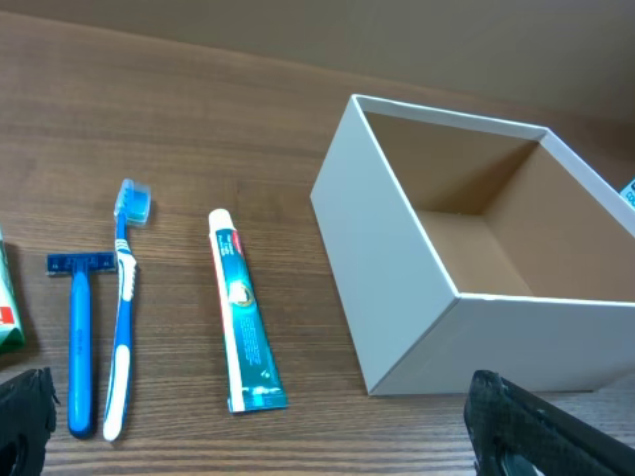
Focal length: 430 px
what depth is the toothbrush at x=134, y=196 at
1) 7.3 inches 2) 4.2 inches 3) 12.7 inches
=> 3)
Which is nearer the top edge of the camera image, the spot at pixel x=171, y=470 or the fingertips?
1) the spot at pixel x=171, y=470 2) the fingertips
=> 2)
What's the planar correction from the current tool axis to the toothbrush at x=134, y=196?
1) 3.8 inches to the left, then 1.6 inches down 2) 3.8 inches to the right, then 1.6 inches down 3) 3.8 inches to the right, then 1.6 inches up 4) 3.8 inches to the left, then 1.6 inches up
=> 1)
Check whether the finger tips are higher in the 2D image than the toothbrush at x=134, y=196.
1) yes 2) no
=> 2)
